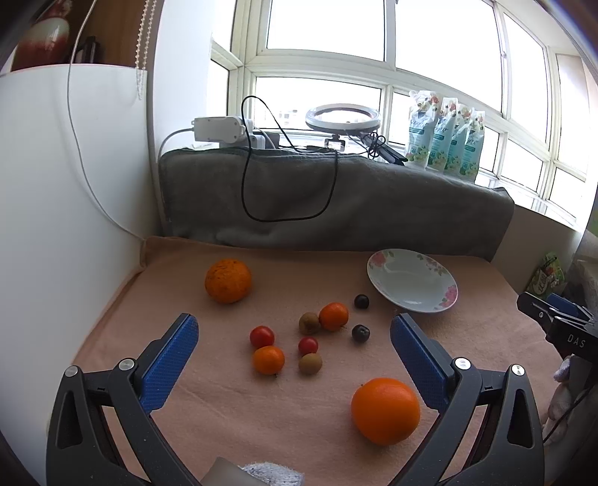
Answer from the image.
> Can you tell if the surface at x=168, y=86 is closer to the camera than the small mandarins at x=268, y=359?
No.
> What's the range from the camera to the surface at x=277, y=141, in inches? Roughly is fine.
The depth is 16 inches.
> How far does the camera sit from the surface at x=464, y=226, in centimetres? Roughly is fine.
The surface at x=464, y=226 sits about 42 centimetres away.
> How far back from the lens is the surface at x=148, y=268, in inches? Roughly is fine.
15 inches or so.
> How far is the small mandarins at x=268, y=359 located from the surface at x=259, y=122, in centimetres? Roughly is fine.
That's roughly 113 centimetres.
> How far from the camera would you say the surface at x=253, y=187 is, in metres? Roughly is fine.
Estimated at 0.38 metres.
